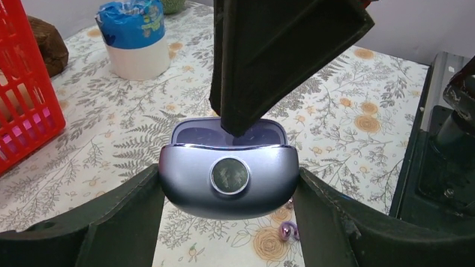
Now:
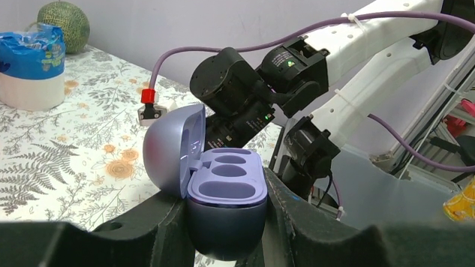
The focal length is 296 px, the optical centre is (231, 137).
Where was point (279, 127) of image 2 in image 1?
[425, 68]
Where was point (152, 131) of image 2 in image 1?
moved
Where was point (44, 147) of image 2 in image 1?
[155, 118]
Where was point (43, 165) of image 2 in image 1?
[155, 137]
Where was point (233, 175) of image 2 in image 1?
moved
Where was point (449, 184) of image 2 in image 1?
out of view
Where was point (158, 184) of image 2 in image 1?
moved
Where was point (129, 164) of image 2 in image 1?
hidden
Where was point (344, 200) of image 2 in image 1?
out of view
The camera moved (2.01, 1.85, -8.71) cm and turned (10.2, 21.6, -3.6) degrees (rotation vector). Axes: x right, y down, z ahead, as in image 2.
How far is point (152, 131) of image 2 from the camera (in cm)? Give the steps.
In image 1: it moved, so can't triangulate
Estimated depth: about 9.4 cm
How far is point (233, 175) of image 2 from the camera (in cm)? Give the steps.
In image 1: it moved, so can't triangulate
Estimated depth: about 11.4 cm
